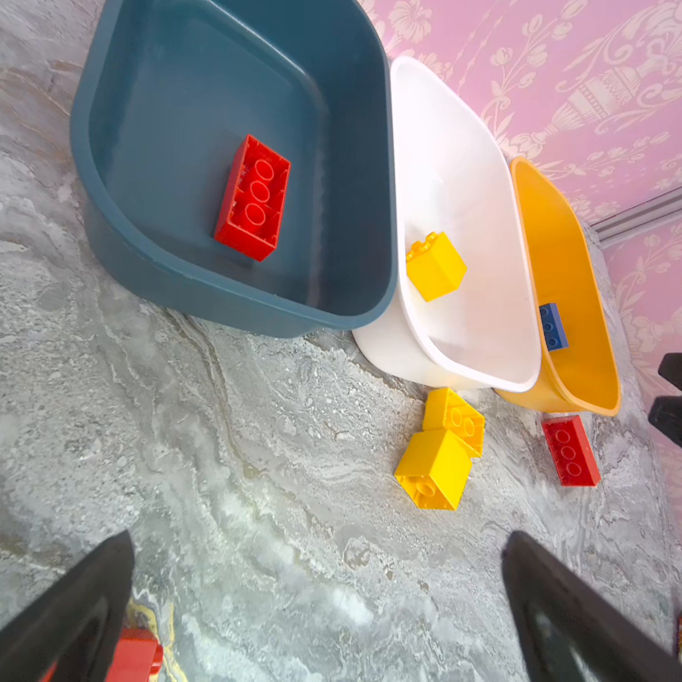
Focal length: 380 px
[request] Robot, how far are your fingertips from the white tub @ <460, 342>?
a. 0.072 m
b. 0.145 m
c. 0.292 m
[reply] c
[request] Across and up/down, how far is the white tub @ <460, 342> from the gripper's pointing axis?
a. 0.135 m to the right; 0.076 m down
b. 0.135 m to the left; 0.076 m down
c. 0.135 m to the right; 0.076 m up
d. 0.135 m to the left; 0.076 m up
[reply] a
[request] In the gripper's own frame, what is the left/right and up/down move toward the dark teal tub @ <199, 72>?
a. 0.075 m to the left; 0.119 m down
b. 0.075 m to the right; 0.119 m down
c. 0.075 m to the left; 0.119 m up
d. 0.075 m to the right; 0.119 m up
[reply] c
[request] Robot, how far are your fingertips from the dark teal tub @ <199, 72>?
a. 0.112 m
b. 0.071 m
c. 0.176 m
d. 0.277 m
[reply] d
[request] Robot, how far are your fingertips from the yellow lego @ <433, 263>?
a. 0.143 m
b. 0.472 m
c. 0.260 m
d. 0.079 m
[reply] c
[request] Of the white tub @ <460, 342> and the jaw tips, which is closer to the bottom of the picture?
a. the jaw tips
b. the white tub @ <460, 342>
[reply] a
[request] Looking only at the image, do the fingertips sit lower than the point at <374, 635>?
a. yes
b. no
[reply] b
